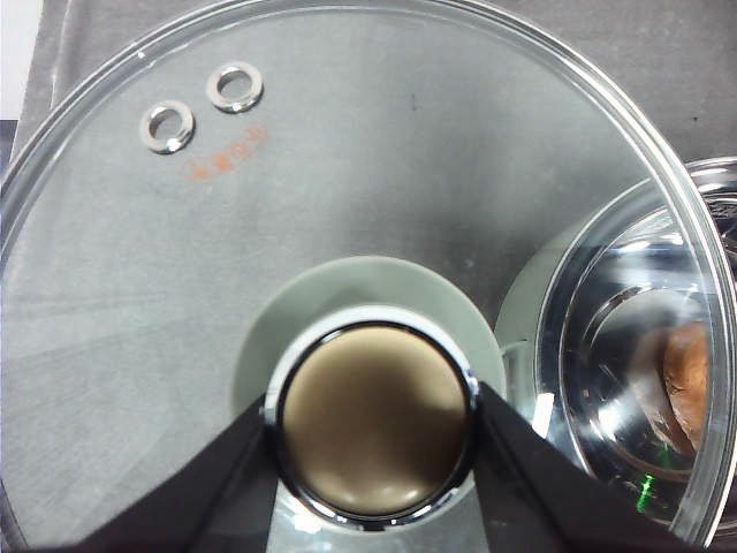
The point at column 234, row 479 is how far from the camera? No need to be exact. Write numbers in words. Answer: Nine centimetres
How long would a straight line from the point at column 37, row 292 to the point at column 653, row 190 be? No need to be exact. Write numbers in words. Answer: Forty-seven centimetres
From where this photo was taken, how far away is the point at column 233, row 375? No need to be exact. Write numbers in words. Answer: Thirteen centimetres
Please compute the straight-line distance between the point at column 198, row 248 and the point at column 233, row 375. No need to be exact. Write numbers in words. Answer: Thirty-four centimetres
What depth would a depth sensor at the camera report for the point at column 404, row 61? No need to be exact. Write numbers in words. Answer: Forty-seven centimetres
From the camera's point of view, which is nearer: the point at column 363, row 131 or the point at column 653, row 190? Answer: The point at column 653, row 190
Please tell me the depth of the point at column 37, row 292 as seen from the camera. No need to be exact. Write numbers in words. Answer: Forty-five centimetres
